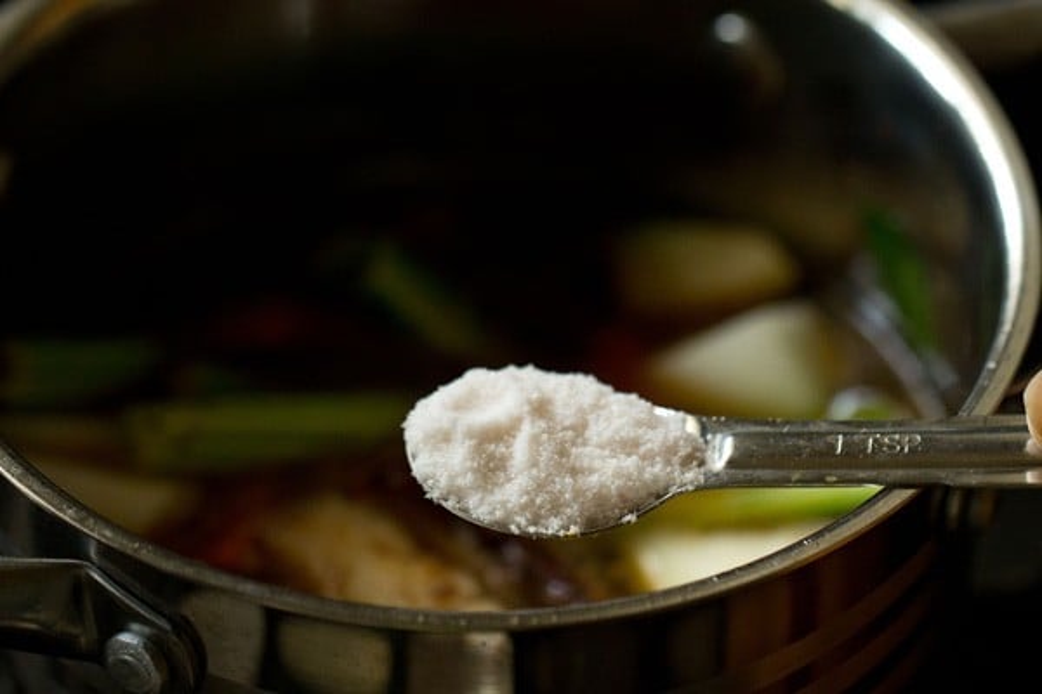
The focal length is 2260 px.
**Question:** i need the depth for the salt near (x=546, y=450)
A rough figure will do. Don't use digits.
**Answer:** Thirty-six centimetres.

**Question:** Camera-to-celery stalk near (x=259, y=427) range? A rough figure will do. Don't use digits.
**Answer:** Forty-eight centimetres.

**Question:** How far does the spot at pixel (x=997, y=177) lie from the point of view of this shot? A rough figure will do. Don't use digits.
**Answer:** Forty-four centimetres.

